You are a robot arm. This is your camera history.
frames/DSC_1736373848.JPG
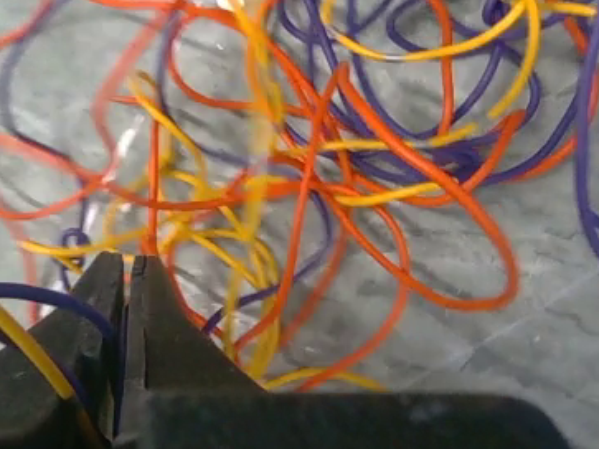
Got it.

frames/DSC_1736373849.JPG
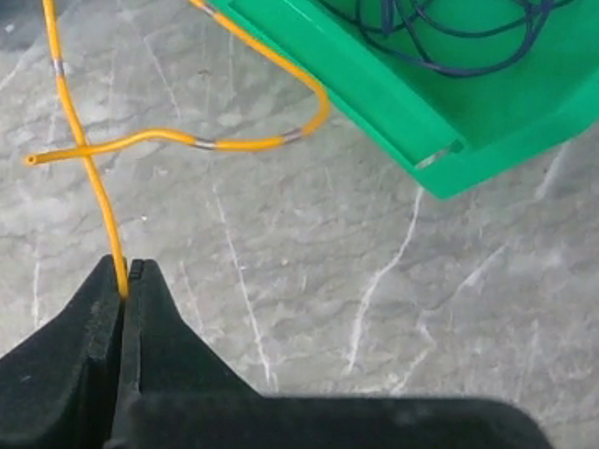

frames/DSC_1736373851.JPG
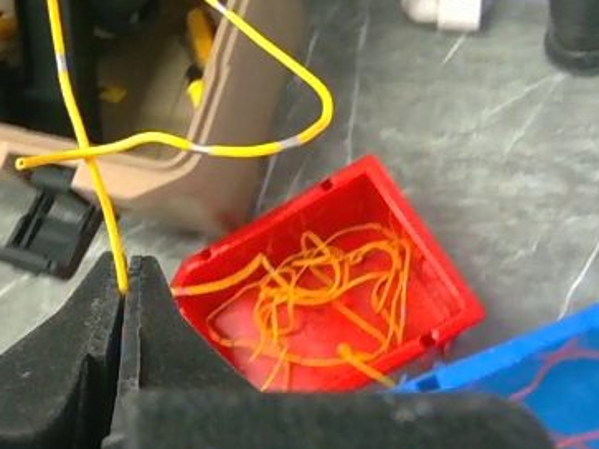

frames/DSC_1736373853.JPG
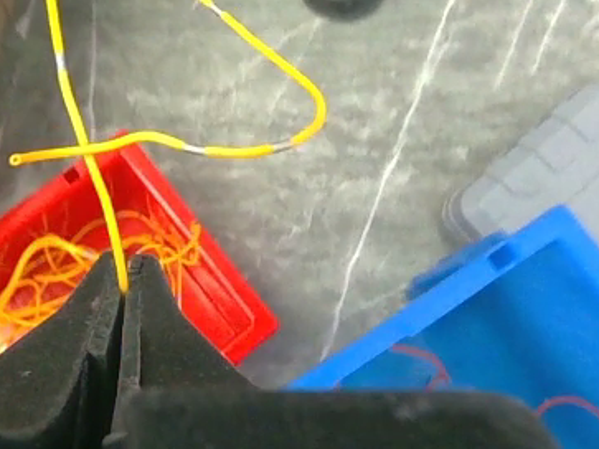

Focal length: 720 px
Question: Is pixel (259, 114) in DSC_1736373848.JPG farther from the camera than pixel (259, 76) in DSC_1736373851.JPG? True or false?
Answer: false

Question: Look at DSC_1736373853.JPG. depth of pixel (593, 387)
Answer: 0.37 metres

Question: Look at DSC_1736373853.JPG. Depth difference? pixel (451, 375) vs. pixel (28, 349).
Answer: 0.33 metres

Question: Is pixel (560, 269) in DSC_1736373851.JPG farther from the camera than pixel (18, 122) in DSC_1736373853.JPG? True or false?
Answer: true

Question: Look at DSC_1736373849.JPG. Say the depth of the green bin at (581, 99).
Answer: 0.22 metres

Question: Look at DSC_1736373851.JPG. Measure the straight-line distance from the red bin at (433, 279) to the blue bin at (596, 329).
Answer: 0.10 metres

